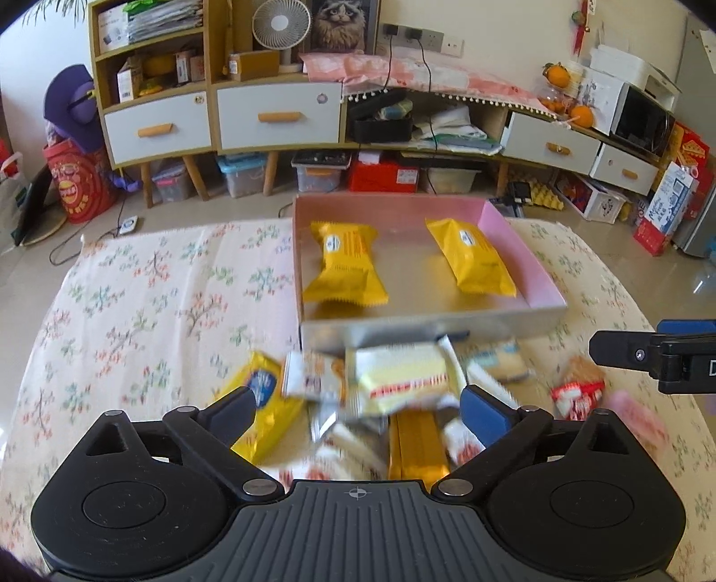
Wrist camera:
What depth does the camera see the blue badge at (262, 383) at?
Approximately 23.1 cm.
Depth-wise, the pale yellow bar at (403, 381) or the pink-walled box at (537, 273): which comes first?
The pale yellow bar.
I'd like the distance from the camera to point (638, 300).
Approximately 93.5 cm.
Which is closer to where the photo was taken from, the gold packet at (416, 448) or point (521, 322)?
The gold packet at (416, 448).
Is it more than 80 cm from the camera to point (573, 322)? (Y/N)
N.
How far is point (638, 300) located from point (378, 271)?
Approximately 118.5 cm.
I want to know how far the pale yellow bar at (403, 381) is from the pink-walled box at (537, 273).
Approximately 20.5 cm.
